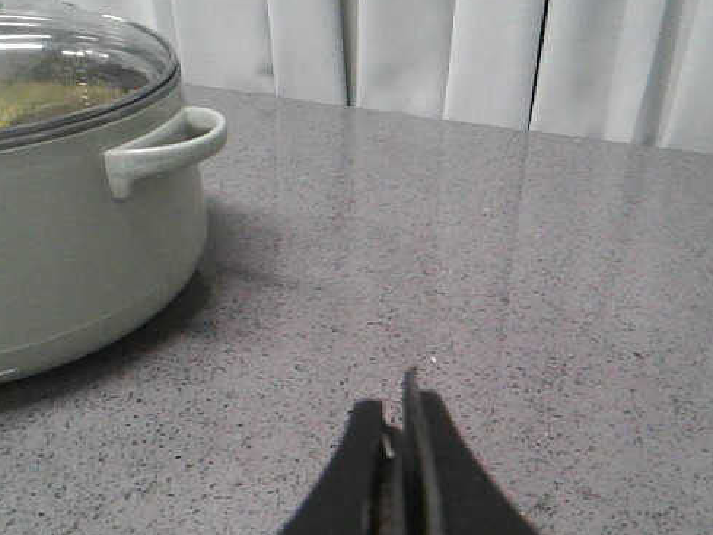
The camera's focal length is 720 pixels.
Range to the point at (538, 67)? The camera is 708 millimeters from the point at (538, 67).
Give me the depth of the point at (687, 168). Maybe 650 millimeters.
How far apart are the point at (349, 233) and the point at (651, 18) in real space, point to point? About 357 millimeters.
Judging by depth only, is the point at (349, 233) nearer to the viewer than the point at (244, 72)? Yes
distance camera the point at (651, 18) 643 millimeters or so.
The point at (304, 449) or the point at (678, 118), which one's closer? The point at (304, 449) is nearer the lens.
Estimate how far the point at (678, 118) lies from the point at (687, 168) in the physical scene. They're about 58 millimeters apart.
